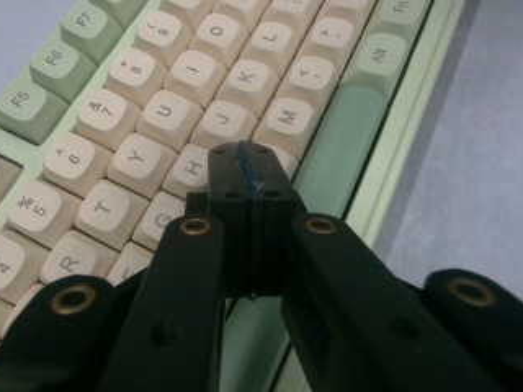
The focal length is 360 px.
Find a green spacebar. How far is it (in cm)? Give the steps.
Pixel: (350, 124)
Edge pixels: (314, 138), (365, 159)
Apparent size = √((365 − 314)² + (159 − 138)²) = 55 px
Actual size ≈ 1.7 cm
Depth = focal length × actual size ÷ apparent size = 360 × 1.7 ÷ 55 = 11.1 cm
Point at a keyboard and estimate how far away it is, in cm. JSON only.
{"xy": [154, 80], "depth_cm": 12.3}
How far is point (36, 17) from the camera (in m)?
0.192
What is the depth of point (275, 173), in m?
0.088
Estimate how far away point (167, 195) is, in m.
0.109
